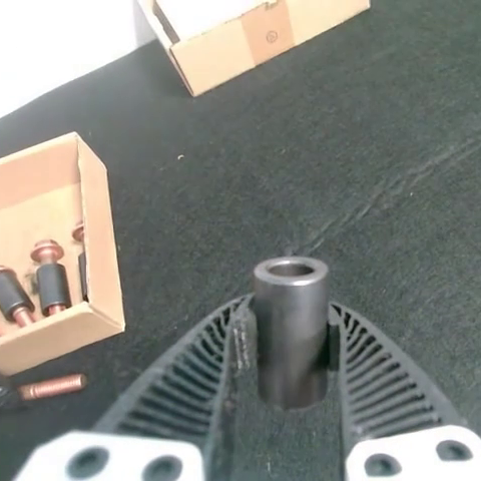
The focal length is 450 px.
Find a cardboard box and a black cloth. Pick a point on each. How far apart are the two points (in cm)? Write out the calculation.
Cardboard box: pixel (48, 185), depth ≈ 36.2 cm
Black cloth: pixel (433, 147), depth ≈ 33.1 cm
Difference across the image ≈ 29.7 cm
Depth difference = 36.2 − 33.1 = 3.1 cm
Straight-line distance = √(difference across the image² + depth difference²) = √(29.7² + 3.1²) = 29.9 cm
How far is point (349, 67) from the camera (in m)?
0.392
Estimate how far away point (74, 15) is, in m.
0.402
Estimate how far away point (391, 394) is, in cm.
9.4
